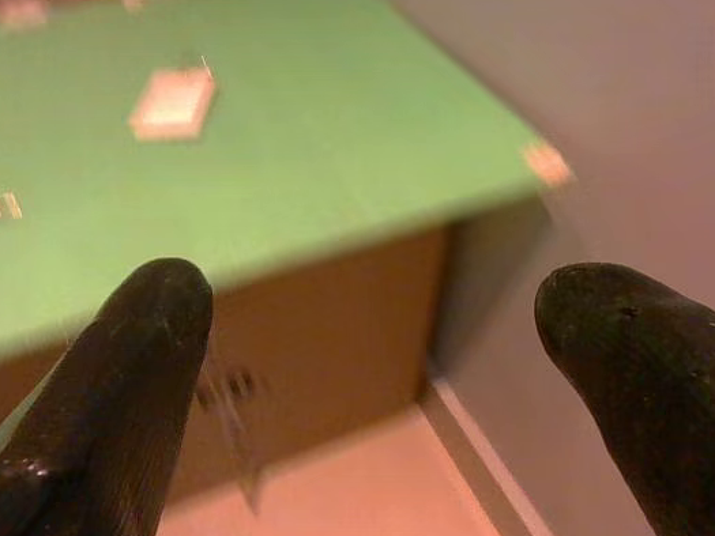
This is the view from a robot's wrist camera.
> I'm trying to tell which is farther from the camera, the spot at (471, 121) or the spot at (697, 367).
the spot at (471, 121)
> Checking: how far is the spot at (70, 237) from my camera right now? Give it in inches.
12.9 inches
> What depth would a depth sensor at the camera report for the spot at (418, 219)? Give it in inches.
13.9 inches
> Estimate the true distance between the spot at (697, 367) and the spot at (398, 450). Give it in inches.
29.4 inches
